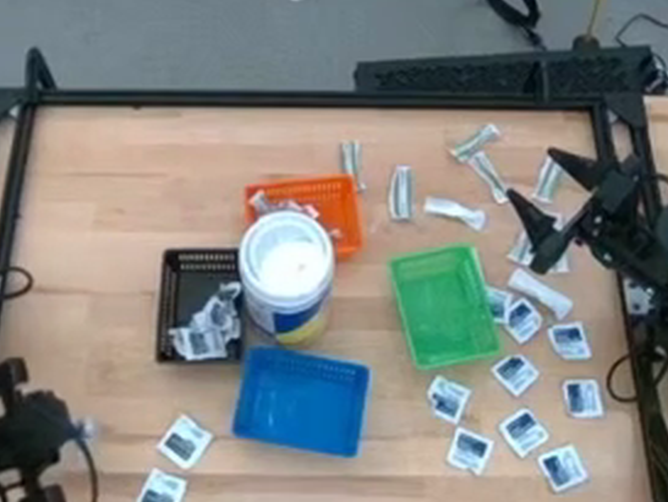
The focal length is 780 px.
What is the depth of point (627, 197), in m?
0.854
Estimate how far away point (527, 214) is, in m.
0.927
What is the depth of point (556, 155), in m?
0.964
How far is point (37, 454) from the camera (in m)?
0.808
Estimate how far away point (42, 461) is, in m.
0.847
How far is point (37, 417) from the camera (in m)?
0.814
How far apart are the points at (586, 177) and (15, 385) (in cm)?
71.3
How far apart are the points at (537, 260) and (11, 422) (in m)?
0.605
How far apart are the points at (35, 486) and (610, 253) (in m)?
0.695
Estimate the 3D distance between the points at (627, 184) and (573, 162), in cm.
10.6
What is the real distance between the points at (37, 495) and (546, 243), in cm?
62.2
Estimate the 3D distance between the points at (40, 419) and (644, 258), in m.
0.683
